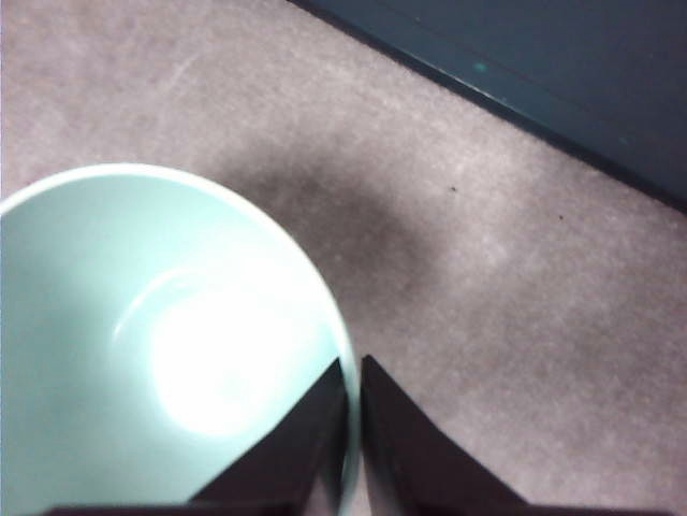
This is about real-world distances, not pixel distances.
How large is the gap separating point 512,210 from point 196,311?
4.27 inches

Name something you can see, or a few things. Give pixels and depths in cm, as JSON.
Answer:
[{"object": "green bowl", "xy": [140, 355], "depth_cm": 16.5}, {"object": "dark tray", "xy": [580, 76], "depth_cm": 15.0}]

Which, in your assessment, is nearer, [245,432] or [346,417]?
[346,417]

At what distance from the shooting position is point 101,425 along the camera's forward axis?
6.28 inches

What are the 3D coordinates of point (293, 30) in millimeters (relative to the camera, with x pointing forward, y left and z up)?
(172, 21, 80)

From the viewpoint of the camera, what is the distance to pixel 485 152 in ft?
0.52

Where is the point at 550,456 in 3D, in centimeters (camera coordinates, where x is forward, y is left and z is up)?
(14.7, -6.0, -6.0)

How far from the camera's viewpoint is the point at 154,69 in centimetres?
18.1

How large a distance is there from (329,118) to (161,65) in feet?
0.22

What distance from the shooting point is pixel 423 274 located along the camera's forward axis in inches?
6.20

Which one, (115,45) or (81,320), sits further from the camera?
(115,45)

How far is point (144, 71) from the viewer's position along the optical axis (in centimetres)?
18.2

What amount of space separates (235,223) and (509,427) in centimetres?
10.2

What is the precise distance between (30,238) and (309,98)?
9.5 centimetres

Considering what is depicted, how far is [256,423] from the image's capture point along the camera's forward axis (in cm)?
15.7

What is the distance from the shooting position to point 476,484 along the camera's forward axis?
7.0cm

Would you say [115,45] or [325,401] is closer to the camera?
[325,401]

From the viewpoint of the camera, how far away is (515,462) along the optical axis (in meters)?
0.15
